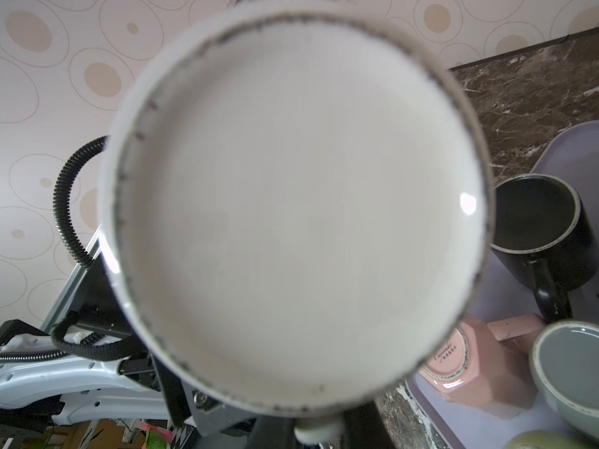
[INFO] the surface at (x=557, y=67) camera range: 33.9 cm
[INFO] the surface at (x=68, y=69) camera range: 51.6 cm
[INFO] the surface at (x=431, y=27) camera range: 51.2 cm
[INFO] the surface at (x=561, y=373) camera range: 15.3 cm
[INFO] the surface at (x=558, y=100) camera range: 32.0 cm
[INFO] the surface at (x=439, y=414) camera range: 28.3 cm
